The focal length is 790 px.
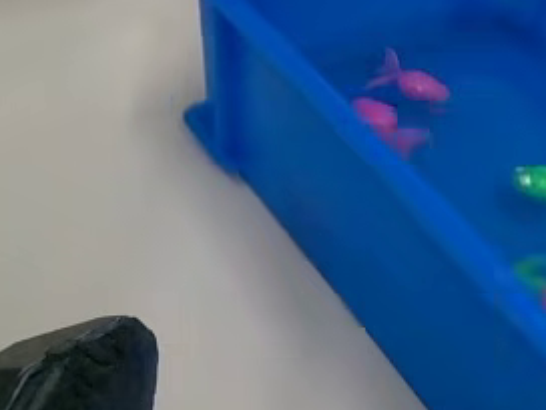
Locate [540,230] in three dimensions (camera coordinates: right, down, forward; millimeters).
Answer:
(105, 10, 300)

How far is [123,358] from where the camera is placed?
0.293ft

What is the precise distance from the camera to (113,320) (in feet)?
0.312

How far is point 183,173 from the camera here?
33.3 centimetres

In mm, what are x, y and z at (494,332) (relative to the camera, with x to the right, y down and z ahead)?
(59, 34, 205)

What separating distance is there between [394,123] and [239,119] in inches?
2.81

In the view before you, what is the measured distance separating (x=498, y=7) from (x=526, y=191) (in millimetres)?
119

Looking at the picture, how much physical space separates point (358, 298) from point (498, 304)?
80mm

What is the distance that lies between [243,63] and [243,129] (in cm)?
3.0

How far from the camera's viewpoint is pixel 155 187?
1.074ft

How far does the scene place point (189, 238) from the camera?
1.010ft

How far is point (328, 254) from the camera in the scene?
0.281 m

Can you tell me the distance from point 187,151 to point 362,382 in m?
0.132

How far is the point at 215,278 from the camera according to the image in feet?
0.962

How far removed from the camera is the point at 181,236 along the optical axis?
1.013ft

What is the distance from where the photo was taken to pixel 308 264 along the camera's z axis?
0.972 ft

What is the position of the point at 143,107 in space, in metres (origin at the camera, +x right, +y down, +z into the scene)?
(-0.056, -0.042, 0.360)
